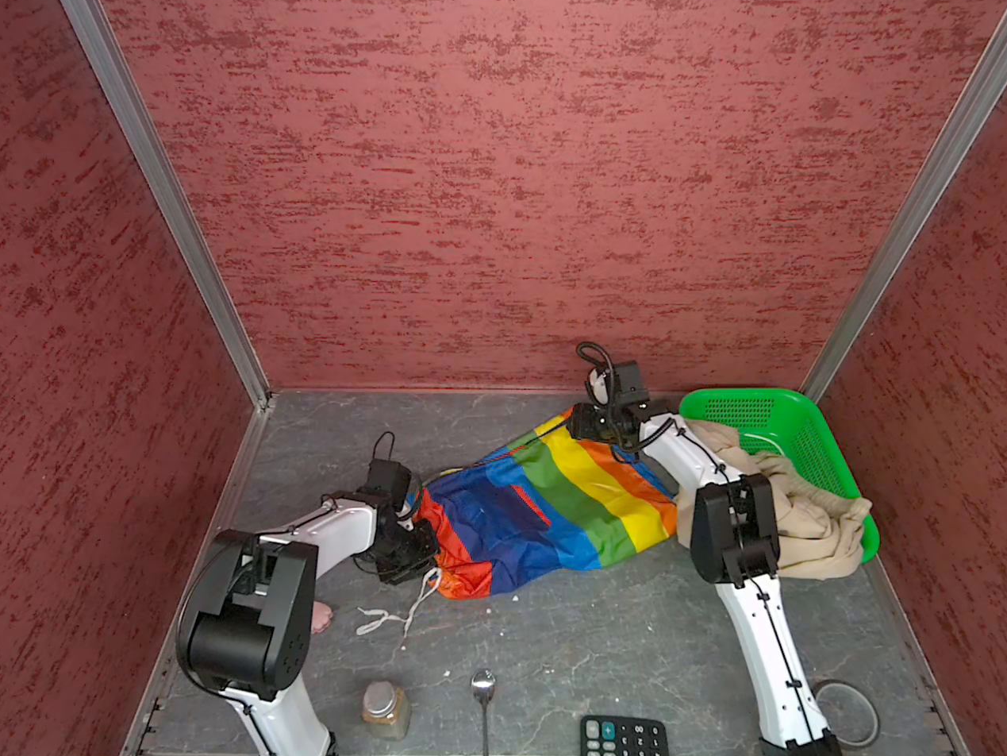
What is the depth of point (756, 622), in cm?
69.5
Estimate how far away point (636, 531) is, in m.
0.993
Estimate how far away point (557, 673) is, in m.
0.865
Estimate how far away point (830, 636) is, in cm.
90.2
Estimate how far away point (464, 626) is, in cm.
91.1
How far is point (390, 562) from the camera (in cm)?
84.4
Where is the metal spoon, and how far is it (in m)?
(485, 683), 0.842 m
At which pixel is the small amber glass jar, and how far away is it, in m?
(386, 709), 0.724 m
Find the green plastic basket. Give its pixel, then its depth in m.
(785, 422), 1.097 m
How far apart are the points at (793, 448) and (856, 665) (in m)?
0.419
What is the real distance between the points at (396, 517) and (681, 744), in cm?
50.9
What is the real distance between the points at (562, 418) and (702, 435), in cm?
31.6
